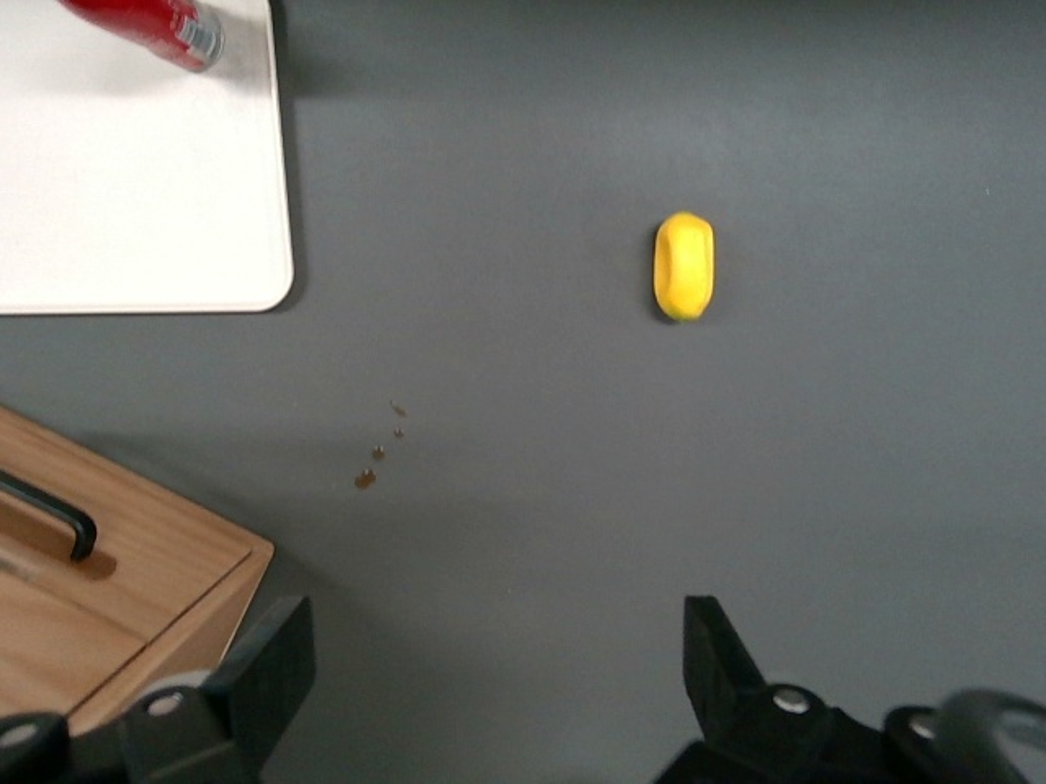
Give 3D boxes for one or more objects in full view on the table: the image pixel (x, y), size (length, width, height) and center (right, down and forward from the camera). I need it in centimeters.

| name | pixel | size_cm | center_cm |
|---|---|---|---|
| yellow object | [683, 255] | [7.8, 4.2, 4.6] | [12.5, -10.1, 50.0] |

